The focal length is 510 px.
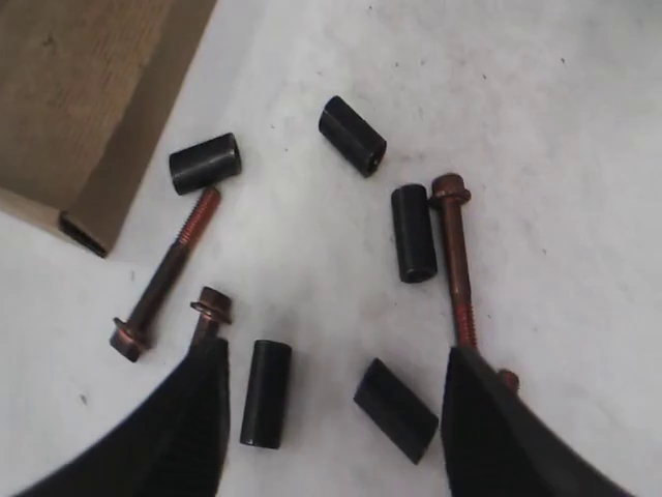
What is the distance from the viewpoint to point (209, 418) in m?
0.11

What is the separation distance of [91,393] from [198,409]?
5.39 inches

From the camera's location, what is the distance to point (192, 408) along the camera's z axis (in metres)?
0.09

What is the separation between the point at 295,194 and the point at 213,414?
0.13 m

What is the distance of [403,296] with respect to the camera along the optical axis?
0.672 ft

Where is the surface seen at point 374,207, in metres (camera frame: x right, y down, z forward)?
(0.019, -0.008, 0.219)

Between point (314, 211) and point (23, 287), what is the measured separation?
0.428ft

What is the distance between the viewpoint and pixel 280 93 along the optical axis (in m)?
0.24

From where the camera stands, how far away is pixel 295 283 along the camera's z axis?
0.21 metres

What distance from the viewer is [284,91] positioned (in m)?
0.24

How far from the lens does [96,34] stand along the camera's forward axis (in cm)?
25.6

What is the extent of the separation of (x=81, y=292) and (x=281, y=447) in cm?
10.8

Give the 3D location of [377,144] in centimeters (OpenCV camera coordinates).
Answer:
(1.8, -3.4, 20.8)

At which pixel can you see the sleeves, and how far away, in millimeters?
(414, 233), 200 millimeters

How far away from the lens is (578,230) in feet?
0.68
